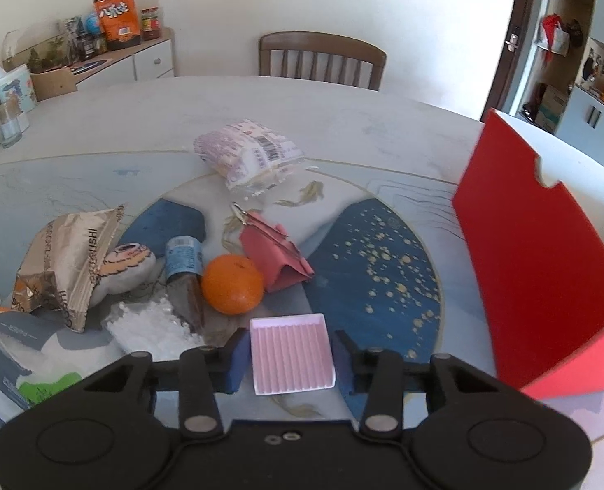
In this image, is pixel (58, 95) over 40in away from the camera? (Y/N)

N

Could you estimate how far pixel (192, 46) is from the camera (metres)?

0.938m

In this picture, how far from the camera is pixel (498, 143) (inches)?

7.5in

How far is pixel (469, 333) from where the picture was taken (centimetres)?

17.4cm

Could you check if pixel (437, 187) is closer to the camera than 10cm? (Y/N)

N

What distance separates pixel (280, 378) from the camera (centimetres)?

12.3cm

